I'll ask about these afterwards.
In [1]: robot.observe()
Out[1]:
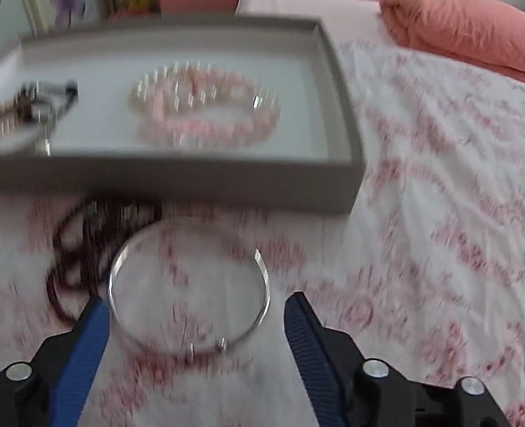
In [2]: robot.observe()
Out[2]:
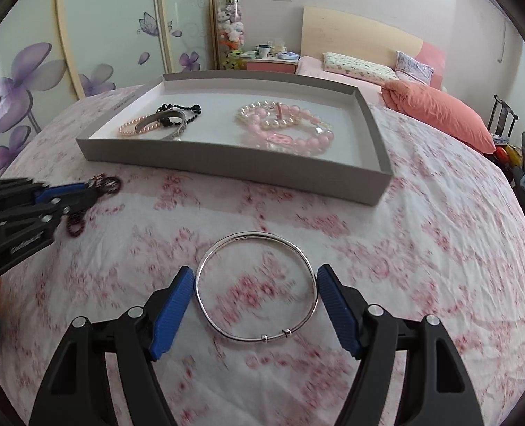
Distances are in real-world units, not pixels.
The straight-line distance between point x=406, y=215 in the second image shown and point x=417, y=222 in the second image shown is 0.013 meters.
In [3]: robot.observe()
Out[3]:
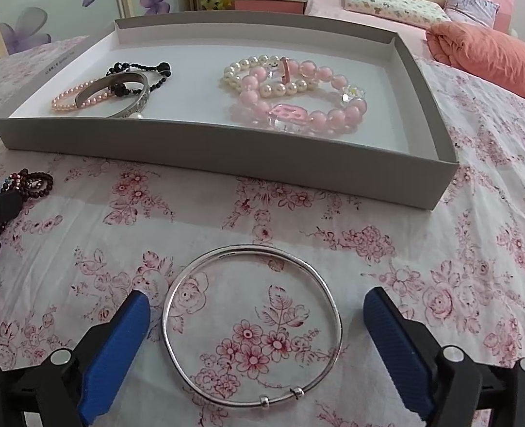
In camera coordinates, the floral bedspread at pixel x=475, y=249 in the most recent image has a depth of 0.131 meters.
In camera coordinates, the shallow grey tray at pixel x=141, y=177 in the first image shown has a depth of 0.163 meters.
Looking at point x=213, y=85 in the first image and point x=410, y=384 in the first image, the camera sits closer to point x=410, y=384 in the first image.
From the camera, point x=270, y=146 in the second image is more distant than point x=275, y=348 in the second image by 0.090 meters.
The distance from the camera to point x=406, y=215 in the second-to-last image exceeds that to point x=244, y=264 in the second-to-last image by 0.025 meters.
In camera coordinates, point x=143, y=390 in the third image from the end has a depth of 0.117 meters.
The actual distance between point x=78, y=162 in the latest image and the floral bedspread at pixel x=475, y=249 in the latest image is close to 0.245 meters.
